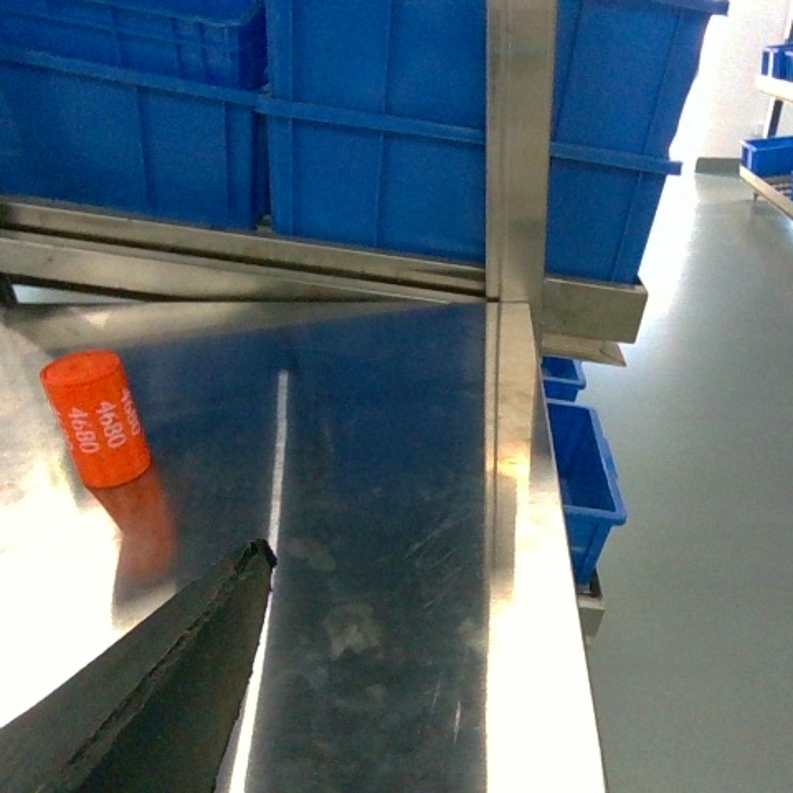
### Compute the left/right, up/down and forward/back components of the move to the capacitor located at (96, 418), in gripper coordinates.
left: 25.8 cm, down: 15.0 cm and forward: 29.0 cm

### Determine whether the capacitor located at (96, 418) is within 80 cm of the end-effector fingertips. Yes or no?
yes

